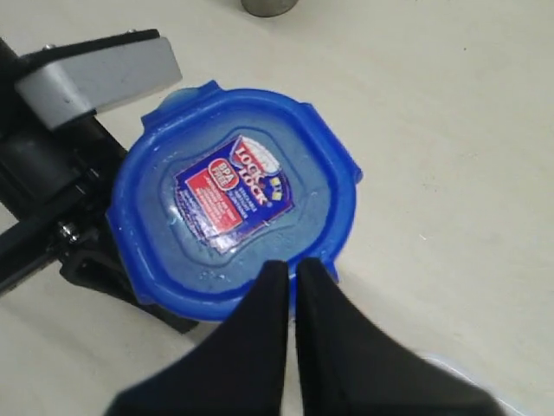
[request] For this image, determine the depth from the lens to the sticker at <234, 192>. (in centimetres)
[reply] 14.0 cm
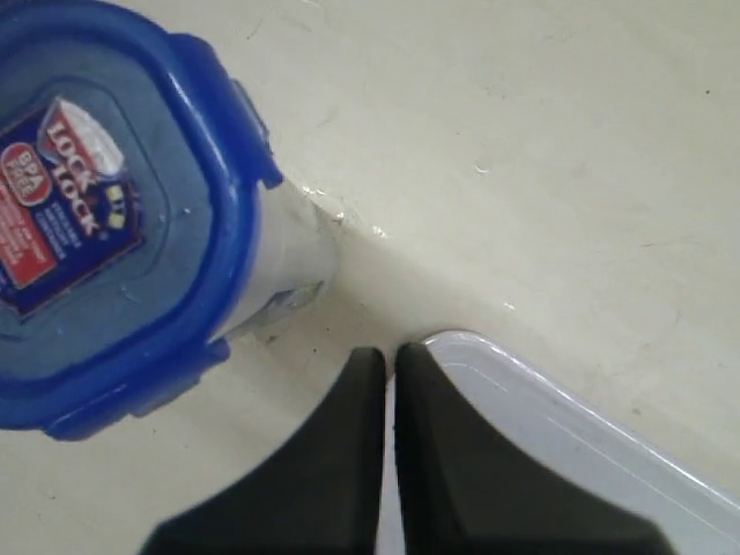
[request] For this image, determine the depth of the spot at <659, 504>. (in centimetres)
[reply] 26.0 cm
